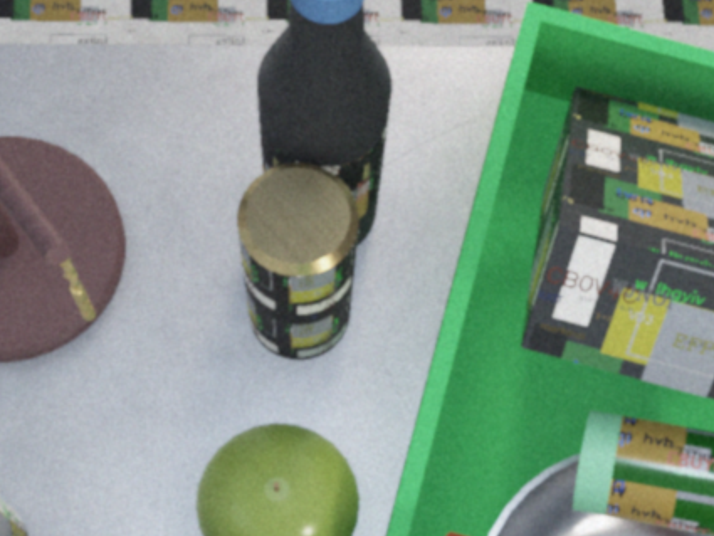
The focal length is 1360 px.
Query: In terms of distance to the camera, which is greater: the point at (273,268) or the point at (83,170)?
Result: the point at (83,170)
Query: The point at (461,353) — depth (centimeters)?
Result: 71.2 cm
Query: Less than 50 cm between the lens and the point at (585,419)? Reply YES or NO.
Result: NO
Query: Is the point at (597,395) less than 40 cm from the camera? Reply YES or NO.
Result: NO
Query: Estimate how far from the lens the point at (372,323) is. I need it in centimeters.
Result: 71.9 cm
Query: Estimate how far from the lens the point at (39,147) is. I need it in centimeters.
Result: 73.2 cm
